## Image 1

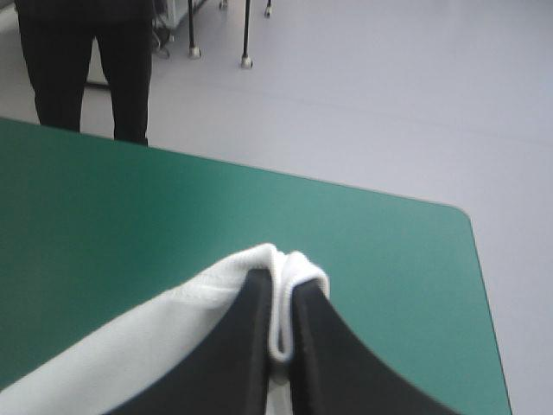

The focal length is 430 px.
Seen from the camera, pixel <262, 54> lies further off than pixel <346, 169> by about 74 cm.
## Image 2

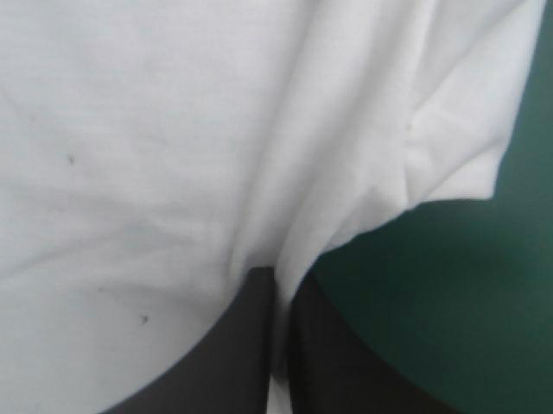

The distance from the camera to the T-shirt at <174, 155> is 11 cm.
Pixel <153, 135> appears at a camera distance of 11 cm.
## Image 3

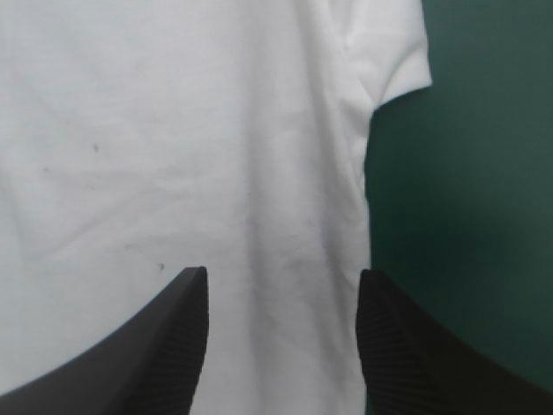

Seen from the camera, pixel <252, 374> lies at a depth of 18 cm.
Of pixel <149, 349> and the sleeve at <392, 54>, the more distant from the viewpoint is the sleeve at <392, 54>.
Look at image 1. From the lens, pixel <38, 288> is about 60 cm away.
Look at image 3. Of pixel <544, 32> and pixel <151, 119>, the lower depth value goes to pixel <544, 32>.
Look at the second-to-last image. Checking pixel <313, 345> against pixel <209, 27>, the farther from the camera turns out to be pixel <209, 27>.
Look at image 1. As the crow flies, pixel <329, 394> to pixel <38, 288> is 64 cm.
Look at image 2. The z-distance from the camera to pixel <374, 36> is 10 cm.
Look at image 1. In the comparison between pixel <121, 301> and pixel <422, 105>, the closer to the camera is pixel <121, 301>.
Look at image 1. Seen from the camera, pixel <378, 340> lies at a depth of 60 cm.
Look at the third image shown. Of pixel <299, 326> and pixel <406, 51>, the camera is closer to pixel <406, 51>.
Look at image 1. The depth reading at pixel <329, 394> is 6 cm.
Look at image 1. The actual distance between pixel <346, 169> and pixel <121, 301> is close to 151 cm.
